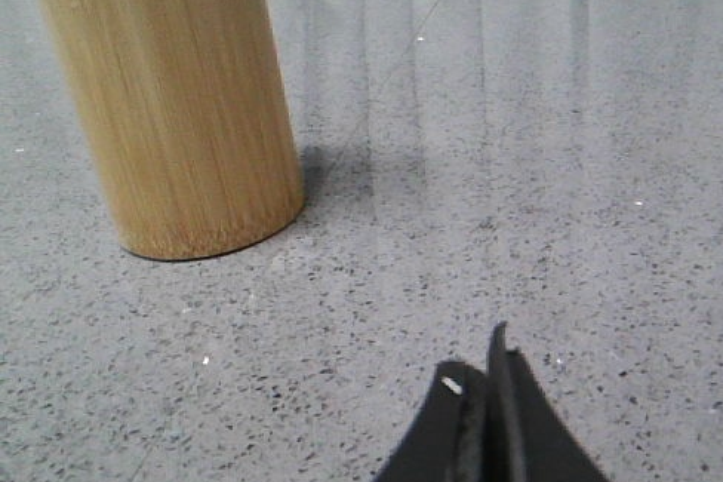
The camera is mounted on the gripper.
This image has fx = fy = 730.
Input: Are the gripper fingertips closer than 5 inches to the holder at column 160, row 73?
Output: no
